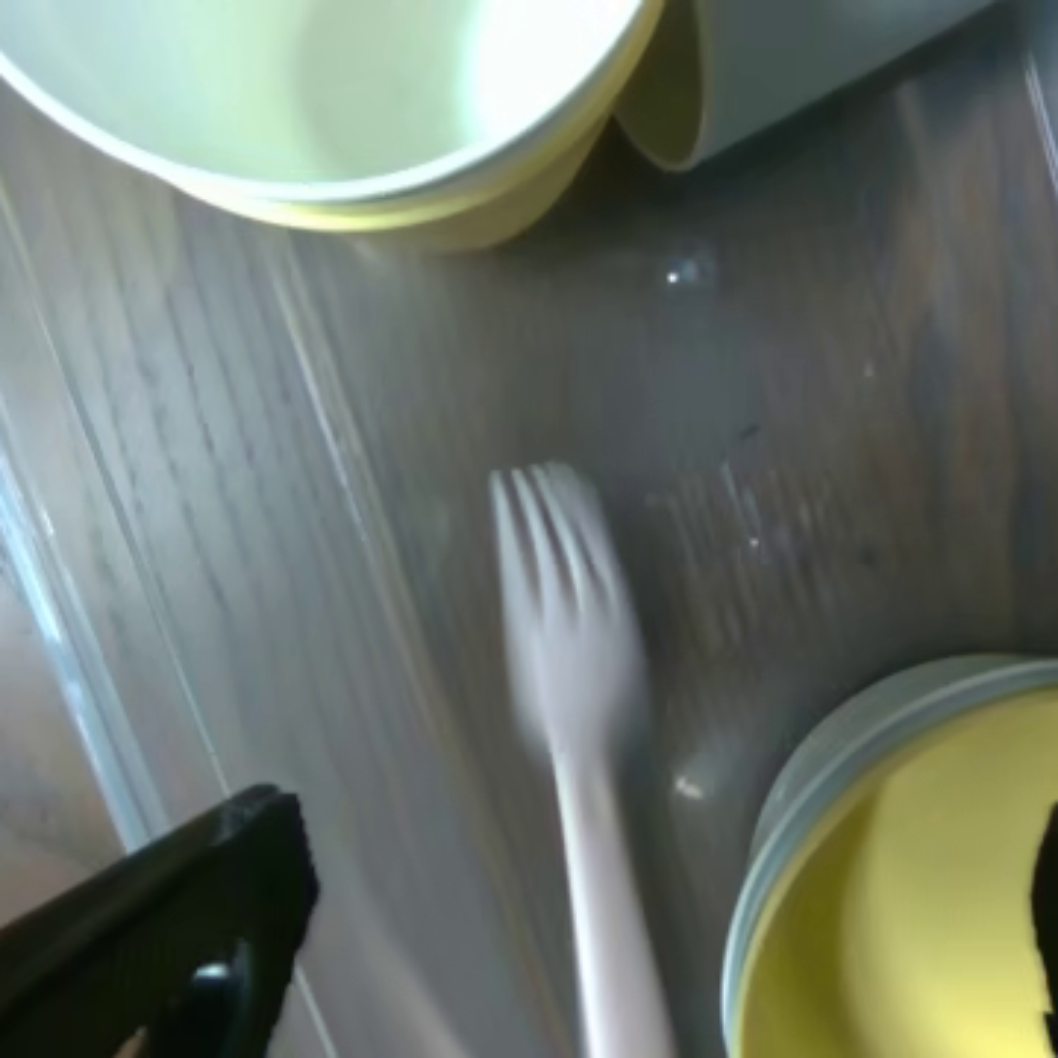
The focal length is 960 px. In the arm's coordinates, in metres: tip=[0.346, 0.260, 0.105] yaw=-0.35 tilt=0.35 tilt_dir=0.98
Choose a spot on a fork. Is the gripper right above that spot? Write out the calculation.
Fork: pixel (571, 633)
Spot straight below the gripper: (612, 637)
Error right in the picture ~ -0.010 m
Error up in the picture ~ 0.001 m
Picture right, in the arm's axes = (cos(yaw), sin(yaw)) = (cos(-0.35), sin(-0.35)) = (0.939, -0.343)
Picture up, in the arm's axes = (-sin(yaw), cos(yaw)) = (0.343, 0.939)
Move = error right * picture right + error up * picture up = -0.010 * (0.939, -0.343) + 0.001 * (0.343, 0.939) = (-0.009, 0.004) m
Target = tip + move = (0.346, 0.260) + (-0.009, 0.004) = (0.337, 0.264) m
Distance to move = sqrt((-0.009)**2 + 0.004**2) = 0.010 m
Lined up (within 0.02 m)? 0.010 < 0.02, so yes
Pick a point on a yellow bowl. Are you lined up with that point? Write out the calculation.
Yellow bowl: pixel (880, 944)
Spot straight below the gripper: (612, 637)
Error right in the picture ~ 0.058 m
Error up in the picture ~ -0.066 m
Picture right, in the arm's axes = (cos(yaw), sin(yaw)) = (cos(-0.35), sin(-0.35)) = (0.939, -0.343)
Picture up, in the arm's axes = (-sin(yaw), cos(yaw)) = (0.343, 0.939)
Move = error right * picture right + error up * picture up = 0.058 * (0.939, -0.343) + (-0.066) * (0.343, 0.939) = (0.032, -0.082) m
Target = tip + move = (0.346, 0.260) + (0.032, -0.082) = (0.378, 0.178) m
Distance to move = sqrt(0.032**2 + (-0.082)**2) = 0.088 m
Lined up (within 0.02 m)? 0.088 >= 0.02, so no
